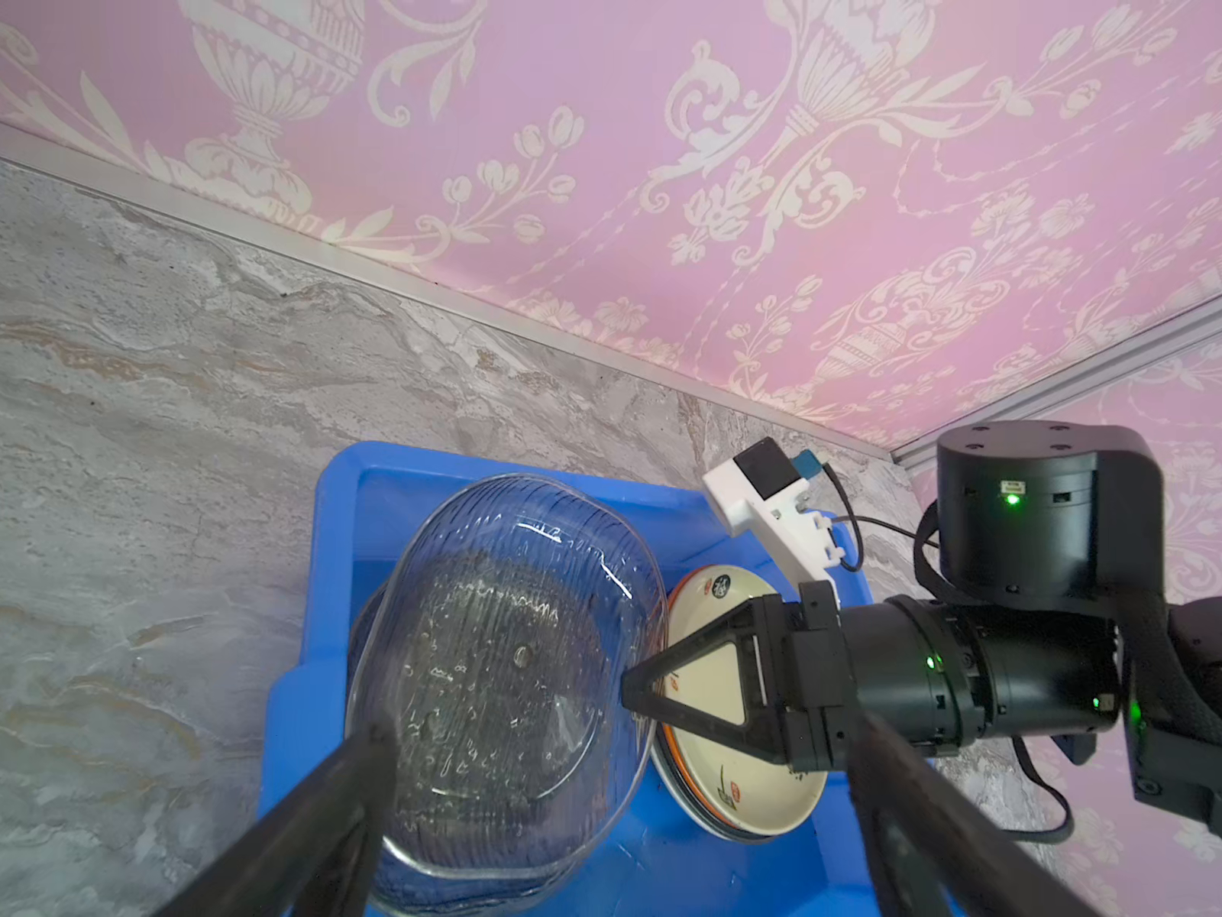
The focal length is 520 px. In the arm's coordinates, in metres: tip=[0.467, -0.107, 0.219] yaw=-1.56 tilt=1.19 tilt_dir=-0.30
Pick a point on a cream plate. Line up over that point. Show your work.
Cream plate: at (762, 797)
Going straight down, the gripper lands at: (346, 796)
Gap right in the image: about 0.230 m
Gap up in the image: about 0.005 m
Image right, in the arm's axes = (cos(yaw), sin(yaw)) = (cos(-1.56), sin(-1.56)) = (0.011, -1.000)
Image up, in the arm's axes = (-sin(yaw), cos(yaw)) = (1.000, 0.011)
Move = gap right * image right + gap up * image up = 0.230 * (0.011, -1.000) + 0.005 * (1.000, 0.011) = (0.008, -0.230) m
Goal = tip + move = (0.467, -0.107) + (0.008, -0.230) = (0.475, -0.337) m
Length of the move = sqrt(0.008^2 + (-0.230)^2) = 0.230 m
Lined up before the move (within 0.02 m)? 0.230 >= 0.02, so no
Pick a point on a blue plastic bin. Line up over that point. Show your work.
Blue plastic bin: at (665, 870)
Going straight down, the gripper lands at: (346, 796)
Gap right in the image: about 0.180 m
Gap up in the image: about -0.029 m
Image right, in the arm's axes = (cos(yaw), sin(yaw)) = (cos(-1.56), sin(-1.56)) = (0.011, -1.000)
Image up, in the arm's axes = (-sin(yaw), cos(yaw)) = (1.000, 0.011)
Move = gap right * image right + gap up * image up = 0.180 * (0.011, -1.000) + (-0.029) * (1.000, 0.011) = (-0.027, -0.180) m
Goal = tip + move = (0.467, -0.107) + (-0.027, -0.180) = (0.440, -0.287) m
Length of the move = sqrt((-0.027)^2 + (-0.180)^2) = 0.182 m
Lined up before the move (within 0.02 m)? 0.182 >= 0.02, so no
